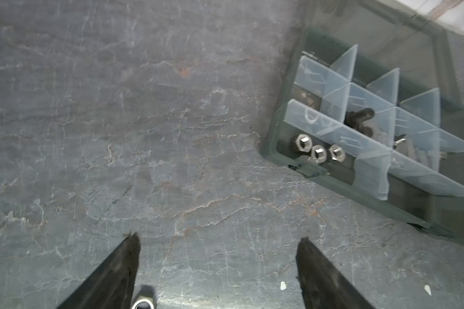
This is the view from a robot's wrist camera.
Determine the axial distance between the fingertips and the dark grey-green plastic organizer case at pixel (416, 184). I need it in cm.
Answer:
around 18.3 cm
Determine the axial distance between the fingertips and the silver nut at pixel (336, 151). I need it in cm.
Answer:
around 19.3 cm
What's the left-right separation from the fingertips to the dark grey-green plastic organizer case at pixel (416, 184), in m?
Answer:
right by 0.311 m
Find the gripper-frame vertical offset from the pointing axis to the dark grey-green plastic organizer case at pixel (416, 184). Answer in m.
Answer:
down by 0.126 m
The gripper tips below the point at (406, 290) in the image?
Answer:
no
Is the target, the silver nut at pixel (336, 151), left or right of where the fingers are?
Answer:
right
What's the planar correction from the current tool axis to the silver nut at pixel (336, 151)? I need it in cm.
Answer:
right by 17.8 cm, down by 7.5 cm
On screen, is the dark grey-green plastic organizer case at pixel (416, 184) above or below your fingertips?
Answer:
above
